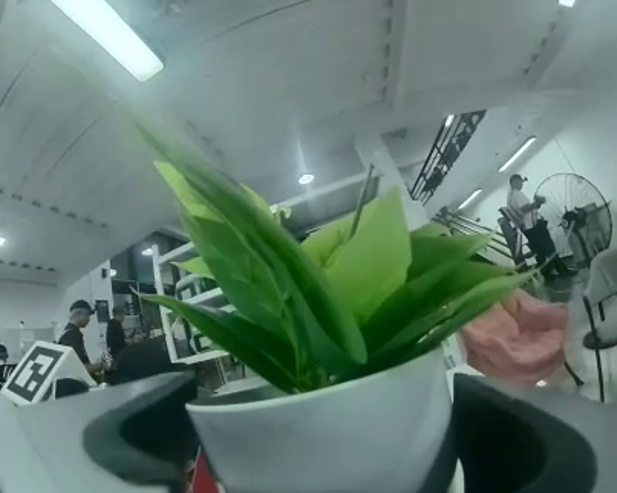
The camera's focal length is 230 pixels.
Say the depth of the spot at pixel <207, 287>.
171cm
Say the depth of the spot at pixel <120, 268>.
450cm
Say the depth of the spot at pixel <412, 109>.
208cm
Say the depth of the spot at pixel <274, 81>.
170cm
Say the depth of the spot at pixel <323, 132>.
239cm
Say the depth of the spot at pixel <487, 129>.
302cm
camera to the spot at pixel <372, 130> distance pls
213cm
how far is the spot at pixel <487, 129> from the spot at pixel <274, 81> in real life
353cm
